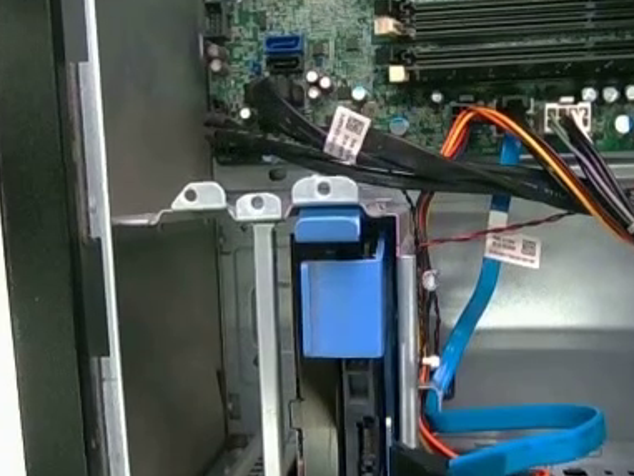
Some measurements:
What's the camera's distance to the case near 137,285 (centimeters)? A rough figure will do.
24 centimeters.
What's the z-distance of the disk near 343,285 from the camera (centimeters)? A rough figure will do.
17 centimeters.
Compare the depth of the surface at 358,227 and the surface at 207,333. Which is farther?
The surface at 207,333.
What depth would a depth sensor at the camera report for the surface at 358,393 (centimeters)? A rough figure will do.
18 centimeters.
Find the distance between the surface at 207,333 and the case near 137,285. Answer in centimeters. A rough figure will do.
8 centimeters.
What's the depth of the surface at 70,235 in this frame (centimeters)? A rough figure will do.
17 centimeters.
